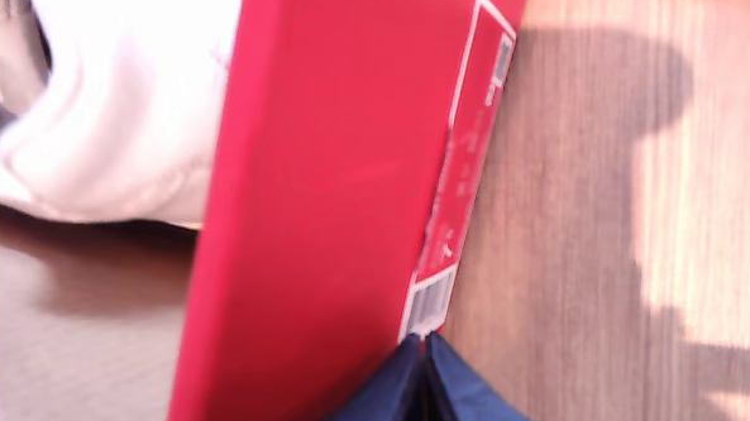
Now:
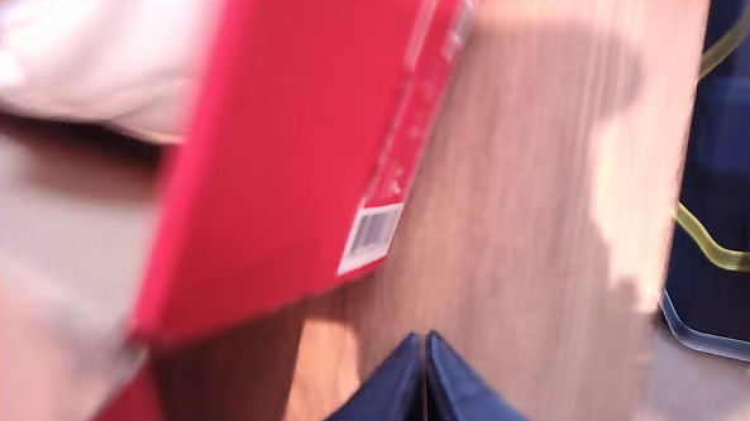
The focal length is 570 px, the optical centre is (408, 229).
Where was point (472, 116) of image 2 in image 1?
[519, 173]
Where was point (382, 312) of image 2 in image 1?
hidden
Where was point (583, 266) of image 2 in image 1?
[668, 332]
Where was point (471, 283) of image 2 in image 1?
[538, 358]
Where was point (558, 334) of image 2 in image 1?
[647, 411]
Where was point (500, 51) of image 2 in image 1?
[542, 99]
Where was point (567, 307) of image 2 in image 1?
[654, 380]
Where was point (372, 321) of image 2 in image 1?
hidden
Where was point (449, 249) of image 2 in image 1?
[509, 322]
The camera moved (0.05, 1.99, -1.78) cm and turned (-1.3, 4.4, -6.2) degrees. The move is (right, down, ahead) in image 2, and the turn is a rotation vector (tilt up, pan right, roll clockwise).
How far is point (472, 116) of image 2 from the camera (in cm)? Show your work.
In image 1: (519, 173)
Lens distortion: small
With the camera's turn undone = (519, 173) rotated by (1.3, -4.4, 6.2) degrees = (480, 171)
Shift in y = 171 - 116 = 55 px
Pixels from centre = 171 - 229 = -58 px
Depth = (focal length * move down - pixels from centre * move ahead) / shift = (570 * 1.99 - (-58) * (-1.78)) / 55 = (1134.3 - 103.24) / 55 = 1031.06 / 55 = 18.7 cm
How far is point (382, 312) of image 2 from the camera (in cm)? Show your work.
In image 1: hidden, so can't triangulate
Estimated depth ≈ 20.4 cm
